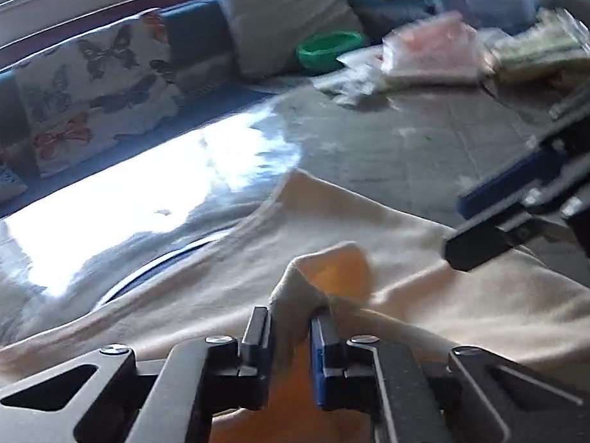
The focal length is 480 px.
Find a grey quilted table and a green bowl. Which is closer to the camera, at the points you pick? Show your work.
Grey quilted table: pixel (417, 150), depth ≈ 39.8 cm
Green bowl: pixel (324, 50), depth ≈ 176.1 cm
Compare the depths: 39.8 < 176.1
Closer to the camera: grey quilted table
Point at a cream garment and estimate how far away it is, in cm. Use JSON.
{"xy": [456, 305], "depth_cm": 22.3}
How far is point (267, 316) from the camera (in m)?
0.131
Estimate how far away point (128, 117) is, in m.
1.618
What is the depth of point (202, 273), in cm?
30.2
